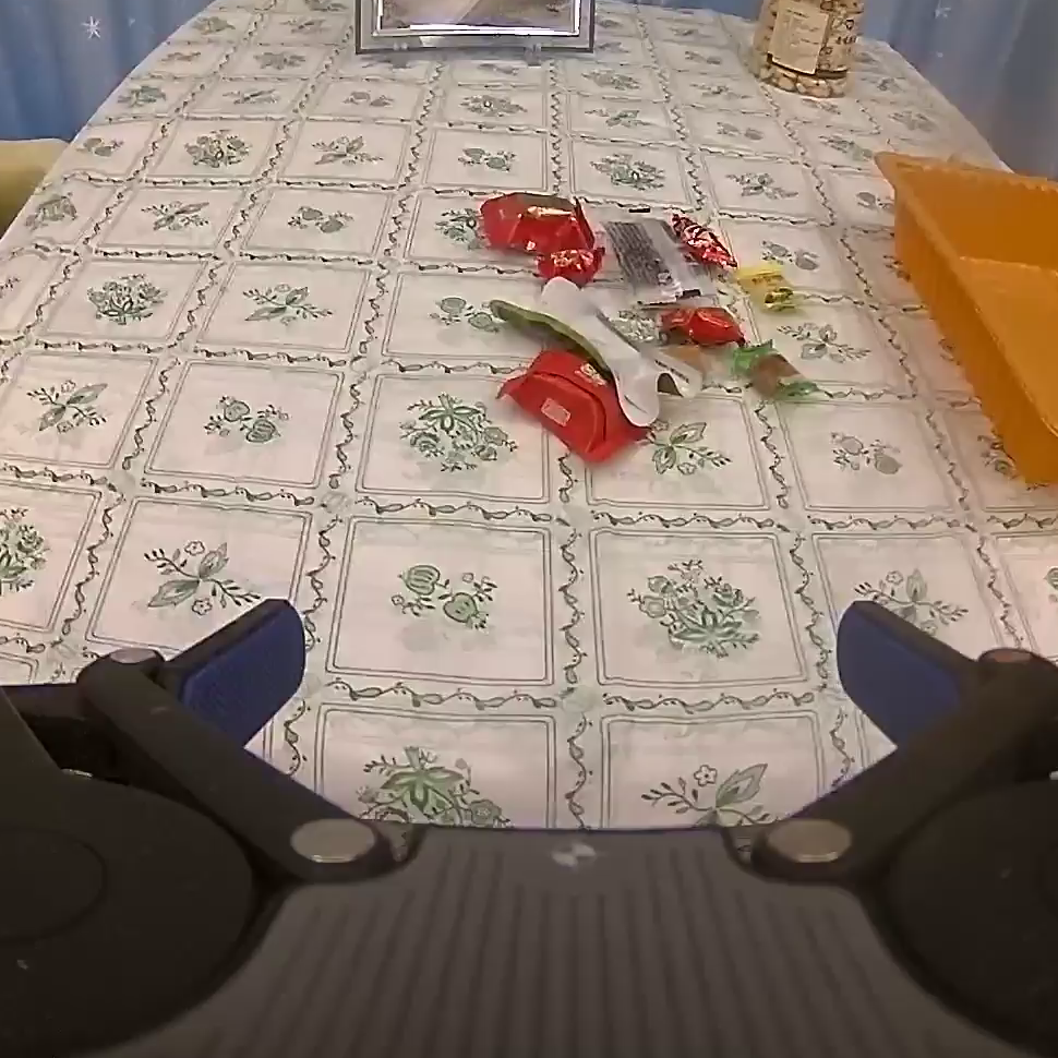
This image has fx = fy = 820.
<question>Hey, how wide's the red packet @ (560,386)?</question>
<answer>About 1.4 inches.</answer>
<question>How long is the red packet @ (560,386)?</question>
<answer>About 2.3 inches.</answer>
